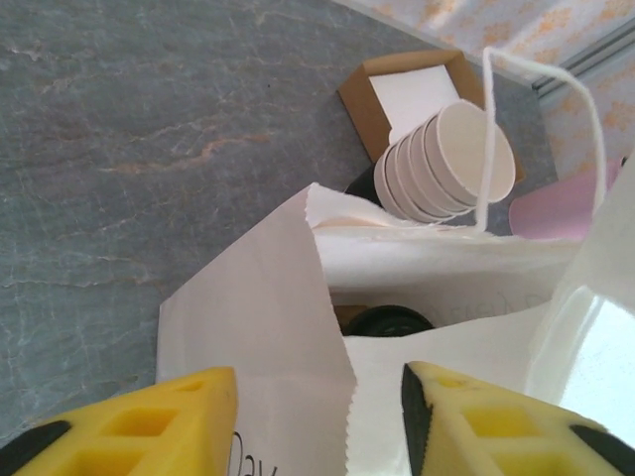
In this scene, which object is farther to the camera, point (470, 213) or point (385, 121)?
point (470, 213)

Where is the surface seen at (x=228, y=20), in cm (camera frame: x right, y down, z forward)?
(-9.8, -25.4, 45.1)

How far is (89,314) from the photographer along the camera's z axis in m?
0.305

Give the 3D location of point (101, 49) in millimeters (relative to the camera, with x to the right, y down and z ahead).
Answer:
(-201, -181, 368)

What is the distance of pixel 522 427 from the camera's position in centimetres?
6.5

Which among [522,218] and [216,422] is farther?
[522,218]

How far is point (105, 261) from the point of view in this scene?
1.051 ft

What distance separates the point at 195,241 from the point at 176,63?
0.191 metres

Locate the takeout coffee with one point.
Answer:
[385,320]

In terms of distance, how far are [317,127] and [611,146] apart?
0.597m

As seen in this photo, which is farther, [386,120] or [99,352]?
[386,120]

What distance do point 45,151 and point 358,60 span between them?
0.401 meters

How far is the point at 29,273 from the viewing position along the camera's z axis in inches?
11.54

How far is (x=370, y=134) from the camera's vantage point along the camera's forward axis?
48.1 cm

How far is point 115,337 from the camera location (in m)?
0.309

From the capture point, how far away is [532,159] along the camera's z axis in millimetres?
697

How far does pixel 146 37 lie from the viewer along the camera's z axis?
1.291 feet

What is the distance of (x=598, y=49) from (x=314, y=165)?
0.647m
